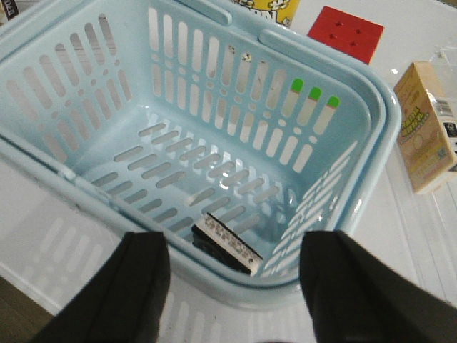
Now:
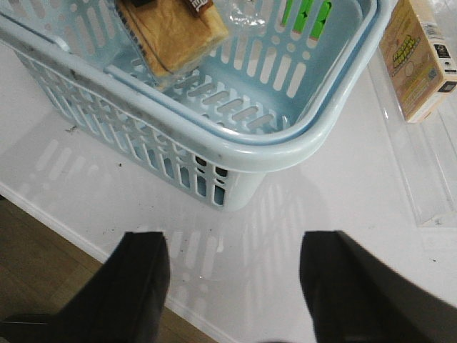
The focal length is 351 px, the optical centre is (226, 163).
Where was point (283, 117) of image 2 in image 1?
[290, 190]
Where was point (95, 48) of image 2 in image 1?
[102, 122]
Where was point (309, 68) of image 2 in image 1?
[316, 151]
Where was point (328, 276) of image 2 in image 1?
on the gripper
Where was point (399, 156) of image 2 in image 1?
[408, 231]
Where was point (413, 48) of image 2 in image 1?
[422, 122]
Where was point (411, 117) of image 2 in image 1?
[420, 190]
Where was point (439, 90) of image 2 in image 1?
[449, 170]
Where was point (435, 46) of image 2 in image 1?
[445, 124]
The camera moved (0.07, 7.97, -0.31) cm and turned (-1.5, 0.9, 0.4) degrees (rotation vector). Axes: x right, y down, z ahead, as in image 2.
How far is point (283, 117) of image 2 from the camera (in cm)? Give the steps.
In image 1: (290, 190)
Lens distortion: small
With the camera's turn undone = (290, 190) rotated by (1.5, -0.9, -0.4) degrees = (284, 180)
Parallax in y = 180 − 117 = 63 px
Pixels from centre = 180 − 163 = 17 px
Depth = (focal length × move down − pixels from centre × move ahead) / parallax = (351 × 7.97 − 17 × (-0.31)) / 63 = (2797.47 − (-5.27)) / 63 = 2802.74 / 63 = 44.5 cm
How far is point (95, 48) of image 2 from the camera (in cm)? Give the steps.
In image 1: (102, 122)
Lens distortion: small
With the camera's turn undone = (102, 122) rotated by (1.5, -0.9, -0.4) degrees = (95, 113)
Parallax in y = 113 − 48 = 65 px
Pixels from centre = 113 − 163 = -50 px
Depth = (focal length × move down − pixels from centre × move ahead) / parallax = (351 × 7.97 − (-50) × (-0.31)) / 65 = (2797.47 − 15.5) / 65 = 2781.97 / 65 = 42.8 cm
